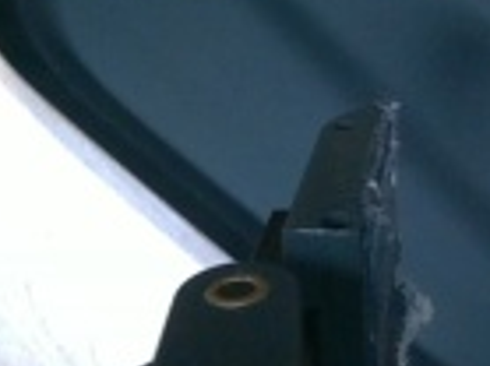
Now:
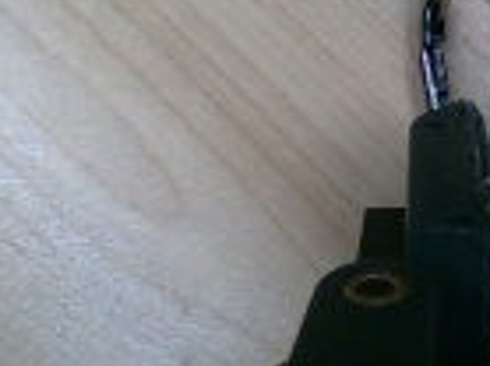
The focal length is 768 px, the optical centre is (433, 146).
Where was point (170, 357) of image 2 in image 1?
out of view
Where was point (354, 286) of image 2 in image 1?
on the gripper
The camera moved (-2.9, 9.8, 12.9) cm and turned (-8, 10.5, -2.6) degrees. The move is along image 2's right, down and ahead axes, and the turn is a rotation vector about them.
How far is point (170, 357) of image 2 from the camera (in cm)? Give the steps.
Match in image 1: out of view, so can't triangulate
Depth ≈ 11.2 cm
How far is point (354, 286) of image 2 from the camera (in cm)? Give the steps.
Match in image 1: it moves with the camera, so can't triangulate
Depth ≈ 7.4 cm
